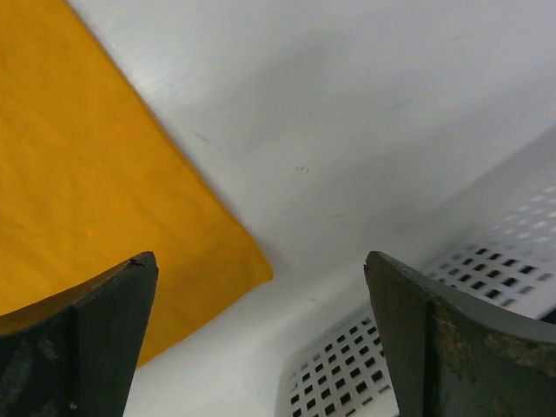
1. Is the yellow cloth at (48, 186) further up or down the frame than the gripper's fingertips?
The yellow cloth at (48, 186) is further up in the frame.
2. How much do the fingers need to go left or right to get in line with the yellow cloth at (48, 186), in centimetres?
That's 12.5cm to the left.
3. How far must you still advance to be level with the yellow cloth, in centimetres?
Still 7.0cm.
